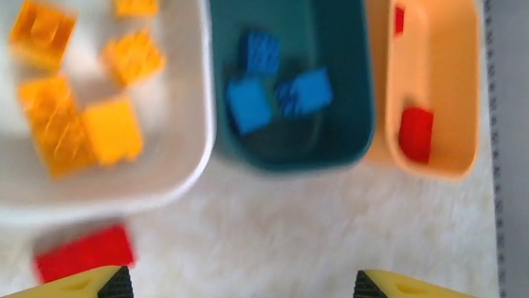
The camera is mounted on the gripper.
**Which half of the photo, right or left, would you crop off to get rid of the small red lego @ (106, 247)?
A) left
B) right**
A) left

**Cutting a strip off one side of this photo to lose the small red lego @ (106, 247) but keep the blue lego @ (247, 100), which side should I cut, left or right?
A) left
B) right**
A) left

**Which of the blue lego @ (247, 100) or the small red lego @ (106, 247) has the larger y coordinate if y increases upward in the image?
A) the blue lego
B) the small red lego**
A) the blue lego

